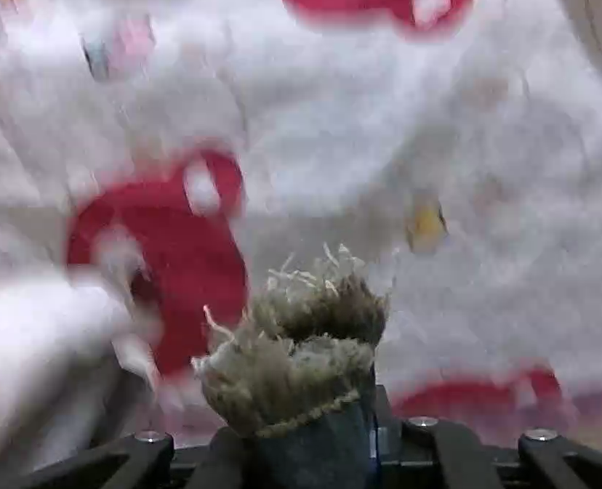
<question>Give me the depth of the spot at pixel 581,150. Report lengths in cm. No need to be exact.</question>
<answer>45 centimetres</answer>
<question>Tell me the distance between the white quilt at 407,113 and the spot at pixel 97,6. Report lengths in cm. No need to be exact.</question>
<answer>35 centimetres</answer>
